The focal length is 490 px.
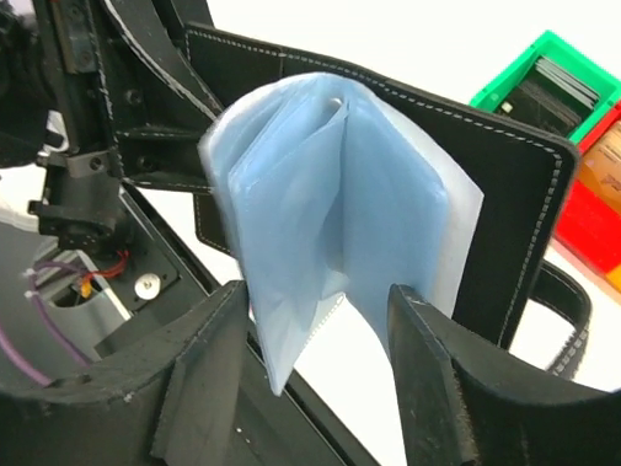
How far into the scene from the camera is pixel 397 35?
674mm

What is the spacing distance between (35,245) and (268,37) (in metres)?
0.409

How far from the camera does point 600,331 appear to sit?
53.5 centimetres

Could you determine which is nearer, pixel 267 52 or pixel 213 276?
pixel 267 52

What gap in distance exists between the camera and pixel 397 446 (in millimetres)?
508

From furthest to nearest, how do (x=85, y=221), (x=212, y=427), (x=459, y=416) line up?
1. (x=85, y=221)
2. (x=212, y=427)
3. (x=459, y=416)

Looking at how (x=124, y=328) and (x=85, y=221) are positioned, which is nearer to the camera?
(x=85, y=221)

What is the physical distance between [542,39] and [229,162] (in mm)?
573

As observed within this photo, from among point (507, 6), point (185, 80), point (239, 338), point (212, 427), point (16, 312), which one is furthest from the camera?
point (507, 6)

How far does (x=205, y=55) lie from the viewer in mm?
197

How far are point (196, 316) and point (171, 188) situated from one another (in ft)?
0.410

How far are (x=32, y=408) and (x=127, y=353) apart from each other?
0.152ft

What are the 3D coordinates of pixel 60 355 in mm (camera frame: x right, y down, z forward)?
(-281, 138, 550)

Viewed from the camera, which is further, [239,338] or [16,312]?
[16,312]

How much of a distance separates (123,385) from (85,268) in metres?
0.552

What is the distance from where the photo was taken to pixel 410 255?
0.143m

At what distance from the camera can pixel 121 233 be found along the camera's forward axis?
21.89 inches

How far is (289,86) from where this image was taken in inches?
5.62

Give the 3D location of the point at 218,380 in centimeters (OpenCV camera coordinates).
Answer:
(-2.0, 3.2, 10.7)

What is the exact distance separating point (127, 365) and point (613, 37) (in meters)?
0.797

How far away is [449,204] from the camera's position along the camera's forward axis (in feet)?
0.416

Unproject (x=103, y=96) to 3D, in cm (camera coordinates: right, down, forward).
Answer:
(-8.9, -5.9, 21.1)

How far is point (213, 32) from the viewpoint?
188 millimetres
